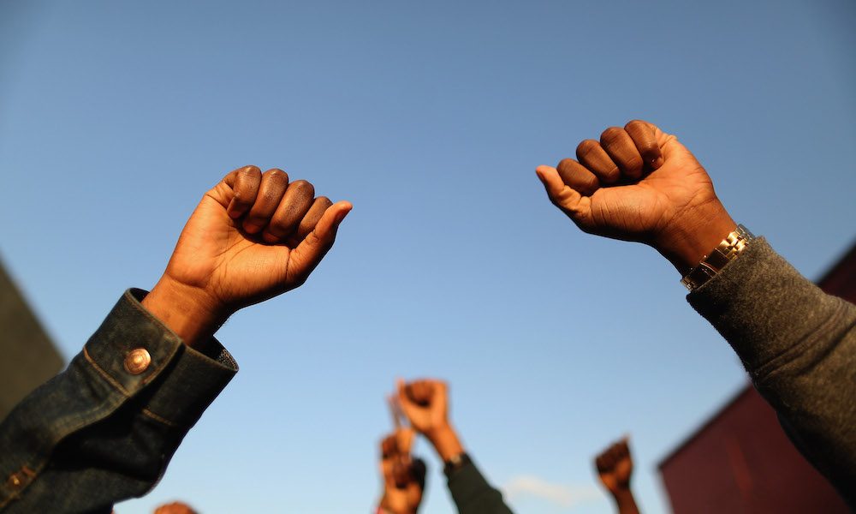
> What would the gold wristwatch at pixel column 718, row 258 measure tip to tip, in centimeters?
Approx. 7.2 cm.
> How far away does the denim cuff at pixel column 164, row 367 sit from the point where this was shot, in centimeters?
Approx. 72.4 cm.
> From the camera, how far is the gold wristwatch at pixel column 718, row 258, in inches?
Approx. 30.5 in.
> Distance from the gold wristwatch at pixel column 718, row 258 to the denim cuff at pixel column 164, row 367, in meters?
Approx. 0.474 m.
